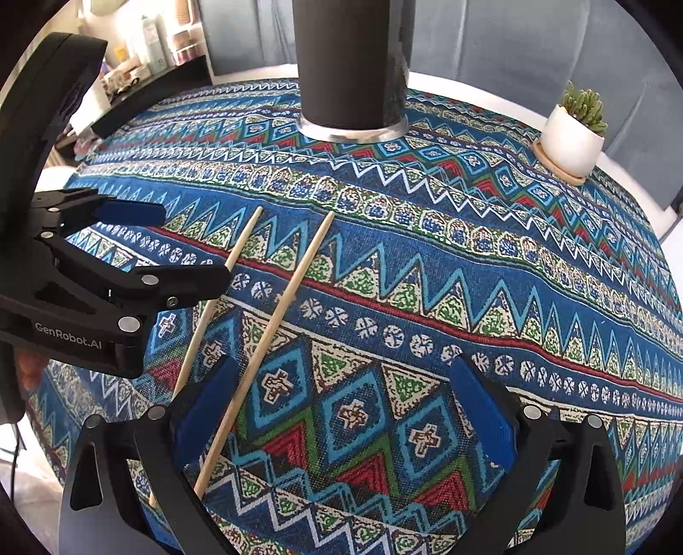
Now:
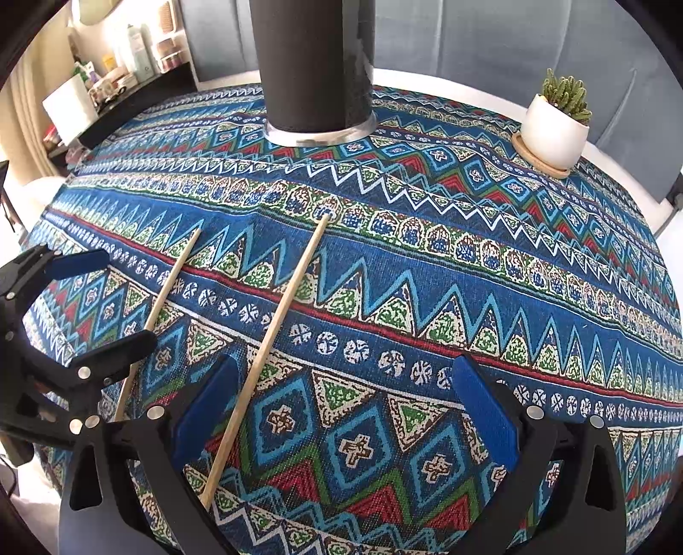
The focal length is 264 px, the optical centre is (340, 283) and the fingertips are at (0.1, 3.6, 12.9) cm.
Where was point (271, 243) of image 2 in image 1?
[326, 237]
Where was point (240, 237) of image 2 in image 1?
[294, 232]
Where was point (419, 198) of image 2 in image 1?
[460, 200]
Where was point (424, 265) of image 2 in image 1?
[472, 265]
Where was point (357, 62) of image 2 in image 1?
[396, 65]
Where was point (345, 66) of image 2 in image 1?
[387, 68]
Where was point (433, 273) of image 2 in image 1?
[480, 273]
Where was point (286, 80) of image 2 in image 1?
[327, 77]
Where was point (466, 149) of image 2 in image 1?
[495, 155]
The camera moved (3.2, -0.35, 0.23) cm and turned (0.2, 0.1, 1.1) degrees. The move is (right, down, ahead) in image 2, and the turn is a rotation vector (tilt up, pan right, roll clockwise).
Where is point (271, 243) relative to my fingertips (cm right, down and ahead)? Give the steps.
Same point in image 1: (326, 237)
Lens distortion: small
With the camera's turn undone = (326, 237) rotated by (-0.2, -0.1, -1.1) degrees = (325, 238)
Shift in x = 325 - 271 = 54 px
Pixels from centre = 325 - 340 = -15 px
Depth = (focal length · move right - pixels from centre · move ahead) / shift = (264 · 3.2 - (-15) · 0.23) / 54 = (844.8 - (-3.45)) / 54 = 848.25 / 54 = 15.7 cm
Right of the camera = (x - centre x) · depth / focal length = (271 - 340) · 15.7 / 264 = -4.1 cm
Down from the camera = (y - centre y) · depth / focal length = (243 - 283) · 15.7 / 264 = -2.4 cm
Offset = (right, down, depth) - fingertips = (-4.1, -2.4, 15.7) - (0.1, 3.6, 12.9) = (-4.2, -6.0, 2.8) cm
If I closed now, would that point be between the fingertips? no
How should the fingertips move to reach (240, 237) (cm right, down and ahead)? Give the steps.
Same point in image 1: (294, 232)
Lens distortion: too large to triangulate
Depth ≈ 15.6 cm
Right of the camera ≈ -6.3 cm
Down from the camera ≈ -2.9 cm
Offset = (right, down, depth) - fingertips = (-6.3, -2.9, 15.6) - (0.1, 3.6, 12.9) = (-6.4, -6.5, 2.7) cm
If I closed now, would that point be between the fingertips? no
